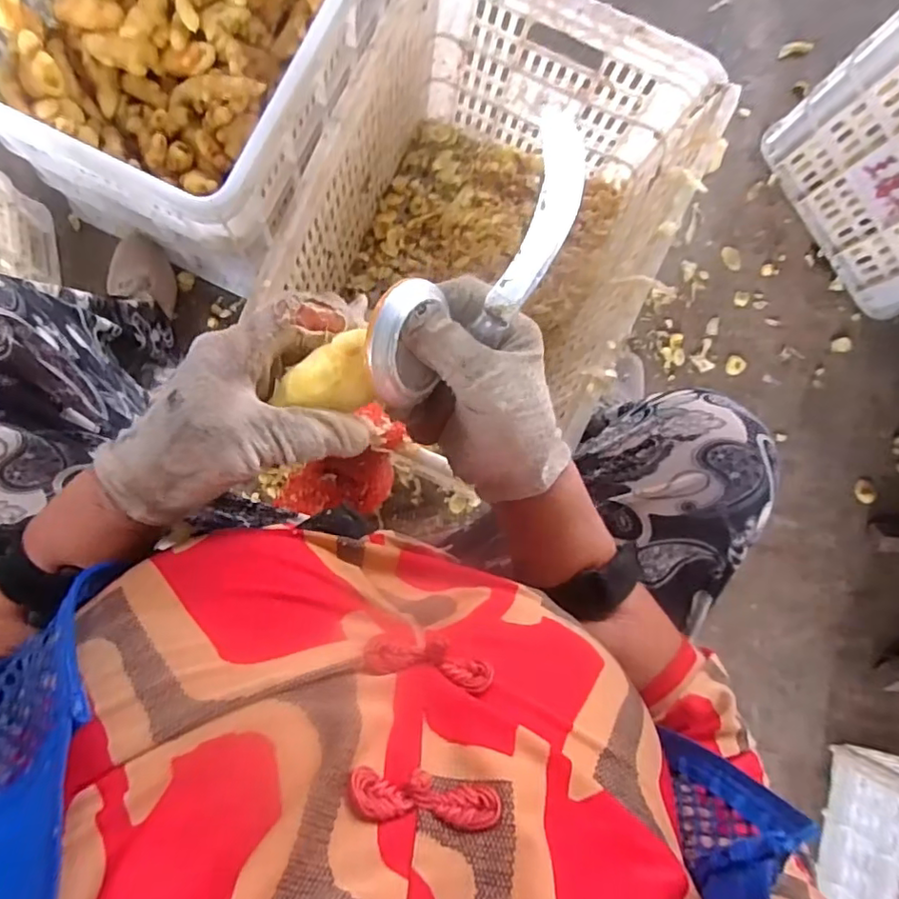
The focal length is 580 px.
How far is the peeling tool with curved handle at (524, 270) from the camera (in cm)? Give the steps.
Edges: (585, 152), (375, 394)
Real size ≈ 15.4 cm
Apparent size = sqrt((585 - 375)^2 + (394 - 152)^2) = 320 px
Depth = focal length * real size / apparent size = 580 * 15.4 / 320 = 27.9 cm
